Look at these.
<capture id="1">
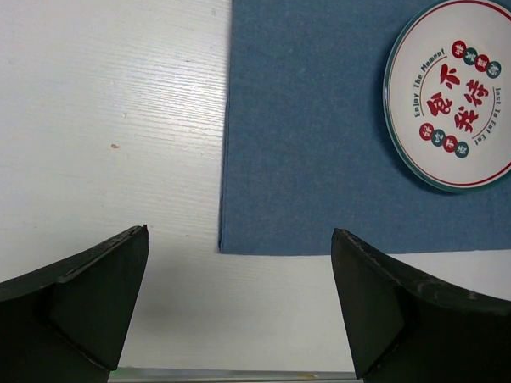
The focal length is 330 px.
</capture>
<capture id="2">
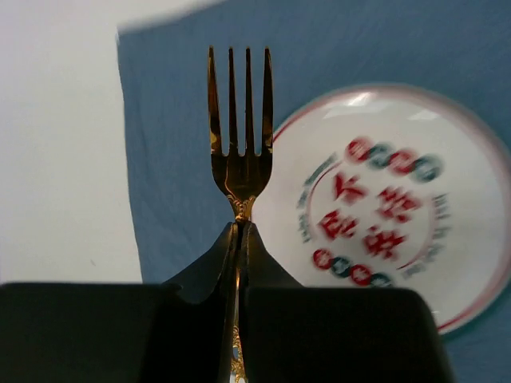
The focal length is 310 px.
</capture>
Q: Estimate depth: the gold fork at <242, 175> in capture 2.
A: 13.5 cm
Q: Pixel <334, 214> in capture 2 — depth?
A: 25.4 cm
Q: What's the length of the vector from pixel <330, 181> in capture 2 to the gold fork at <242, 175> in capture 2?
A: 13.4 cm
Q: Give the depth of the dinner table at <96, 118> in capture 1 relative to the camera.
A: 28.9 cm
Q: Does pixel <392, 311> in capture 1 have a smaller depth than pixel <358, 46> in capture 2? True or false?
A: True
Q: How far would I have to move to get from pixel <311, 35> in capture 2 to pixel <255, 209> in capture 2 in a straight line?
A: 15.1 cm
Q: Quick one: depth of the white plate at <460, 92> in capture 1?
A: 36.1 cm
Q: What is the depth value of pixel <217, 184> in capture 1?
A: 31.5 cm
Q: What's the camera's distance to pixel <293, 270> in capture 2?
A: 27.4 cm
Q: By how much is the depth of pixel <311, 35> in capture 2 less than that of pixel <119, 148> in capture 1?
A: 4.7 cm
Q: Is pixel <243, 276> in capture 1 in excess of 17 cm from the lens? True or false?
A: True
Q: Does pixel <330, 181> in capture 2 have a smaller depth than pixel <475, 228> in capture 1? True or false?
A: True
